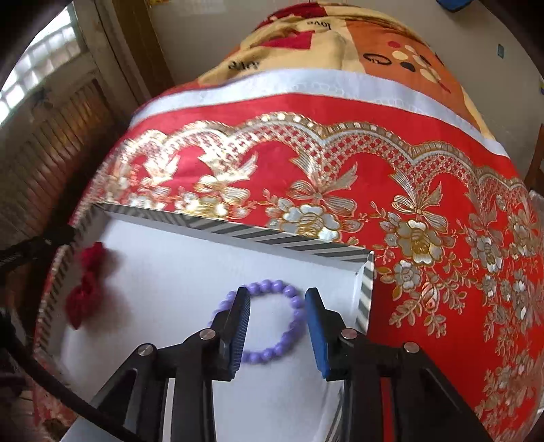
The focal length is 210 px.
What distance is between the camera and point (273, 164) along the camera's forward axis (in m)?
0.21

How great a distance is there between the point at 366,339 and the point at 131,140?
416mm

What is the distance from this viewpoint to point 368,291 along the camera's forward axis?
0.12 metres

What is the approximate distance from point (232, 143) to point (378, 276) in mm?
206

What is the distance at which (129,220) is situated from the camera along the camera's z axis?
0.674 ft

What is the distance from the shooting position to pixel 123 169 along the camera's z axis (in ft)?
0.88

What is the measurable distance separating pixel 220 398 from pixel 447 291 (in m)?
0.21

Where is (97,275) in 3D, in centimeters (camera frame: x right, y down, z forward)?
(-21.4, 4.1, 18.6)

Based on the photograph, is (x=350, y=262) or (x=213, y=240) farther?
(x=213, y=240)

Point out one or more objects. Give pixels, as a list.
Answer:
- purple bead bracelet (292, 326)

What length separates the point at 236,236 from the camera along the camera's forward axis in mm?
163

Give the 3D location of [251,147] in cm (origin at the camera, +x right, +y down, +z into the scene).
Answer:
(-2.5, -10.5, 21.7)

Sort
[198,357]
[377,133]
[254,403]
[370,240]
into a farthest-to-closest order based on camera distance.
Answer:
[377,133]
[370,240]
[254,403]
[198,357]

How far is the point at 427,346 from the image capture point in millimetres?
118

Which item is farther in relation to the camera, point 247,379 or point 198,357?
point 247,379

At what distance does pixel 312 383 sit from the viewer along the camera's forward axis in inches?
4.72

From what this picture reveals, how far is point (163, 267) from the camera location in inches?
7.06

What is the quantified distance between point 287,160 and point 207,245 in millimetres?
119
